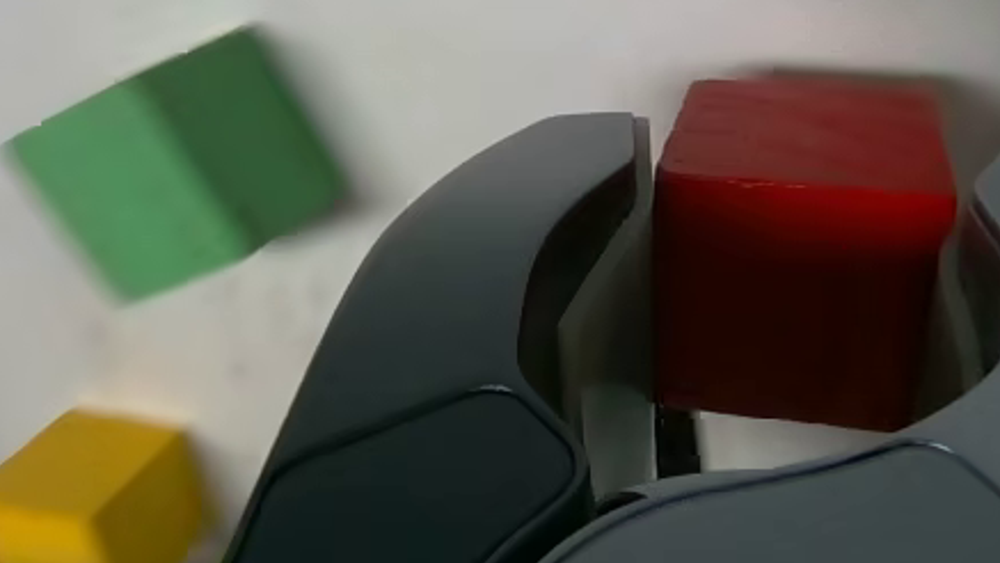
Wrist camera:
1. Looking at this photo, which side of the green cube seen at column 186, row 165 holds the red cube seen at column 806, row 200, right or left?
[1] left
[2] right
[2] right
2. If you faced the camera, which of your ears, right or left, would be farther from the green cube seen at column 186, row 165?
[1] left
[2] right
[1] left
